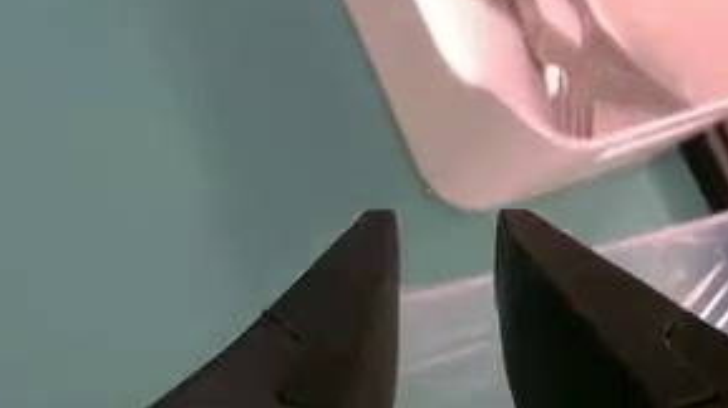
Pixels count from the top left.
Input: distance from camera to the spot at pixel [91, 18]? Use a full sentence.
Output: From the lens, the spot at pixel [91, 18] is about 296 mm away.
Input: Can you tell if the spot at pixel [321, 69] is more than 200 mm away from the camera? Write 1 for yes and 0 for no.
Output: 1
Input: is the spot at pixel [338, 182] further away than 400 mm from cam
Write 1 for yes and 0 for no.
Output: 0
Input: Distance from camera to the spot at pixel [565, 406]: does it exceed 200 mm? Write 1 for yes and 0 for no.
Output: 0
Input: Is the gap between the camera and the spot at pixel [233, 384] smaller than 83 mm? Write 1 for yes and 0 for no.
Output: 1
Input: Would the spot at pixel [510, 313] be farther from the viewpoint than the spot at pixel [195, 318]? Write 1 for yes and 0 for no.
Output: 0
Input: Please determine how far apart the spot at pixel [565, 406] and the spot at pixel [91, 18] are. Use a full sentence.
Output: Between the spot at pixel [565, 406] and the spot at pixel [91, 18], the distance is 259 mm.
